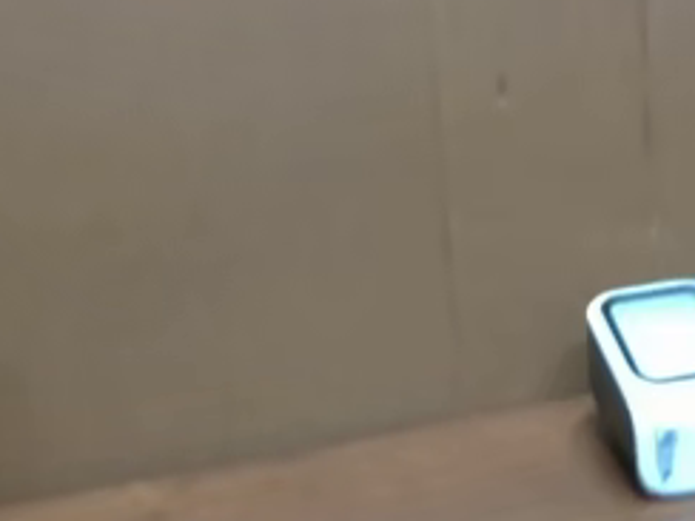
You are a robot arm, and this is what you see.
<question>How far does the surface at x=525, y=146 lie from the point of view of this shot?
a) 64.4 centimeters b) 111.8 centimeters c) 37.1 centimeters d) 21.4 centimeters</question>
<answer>a</answer>
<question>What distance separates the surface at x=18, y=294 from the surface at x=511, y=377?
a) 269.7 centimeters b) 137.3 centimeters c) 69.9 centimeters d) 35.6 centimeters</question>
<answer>d</answer>
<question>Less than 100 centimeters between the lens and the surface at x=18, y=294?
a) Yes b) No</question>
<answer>a</answer>
